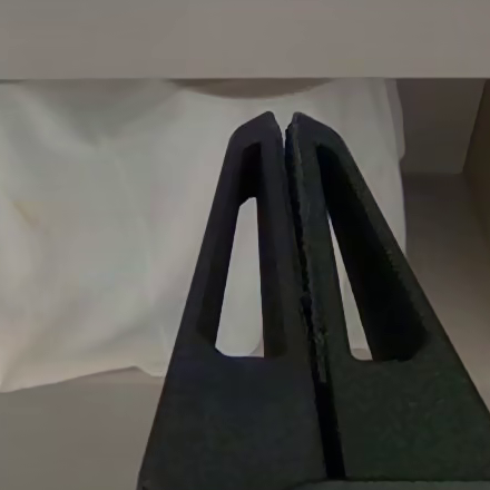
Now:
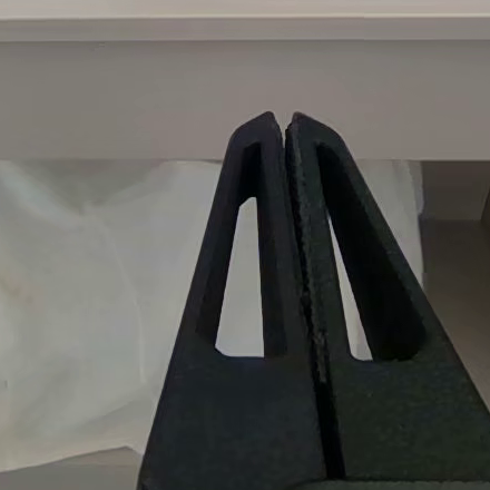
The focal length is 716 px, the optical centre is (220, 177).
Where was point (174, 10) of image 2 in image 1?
out of view
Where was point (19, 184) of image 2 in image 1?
[40, 118]
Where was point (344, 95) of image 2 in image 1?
[325, 15]
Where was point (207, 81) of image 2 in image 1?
[209, 3]
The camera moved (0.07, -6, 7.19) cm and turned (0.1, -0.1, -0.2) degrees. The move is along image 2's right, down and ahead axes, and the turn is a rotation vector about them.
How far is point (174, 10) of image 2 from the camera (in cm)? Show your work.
In image 1: out of view, so can't triangulate
Depth ≈ 37.4 cm
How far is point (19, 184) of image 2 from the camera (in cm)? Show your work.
In image 1: (40, 118)
Lens distortion: small
Without the rotation = (40, 118) rotated by (-0.1, 0.1, 0.2) degrees = (42, 119)
Shift in y = 119 - 184 = -65 px
Pixels from centre = 119 - 177 = -58 px
Depth = (focal length · move down - pixels from centre · move ahead) / shift = (716 · (-6) - (-58) · 7.19) / (-65) = (-4296 - (-417.02)) / (-65) = -3878.98 / (-65) = 59.7 cm
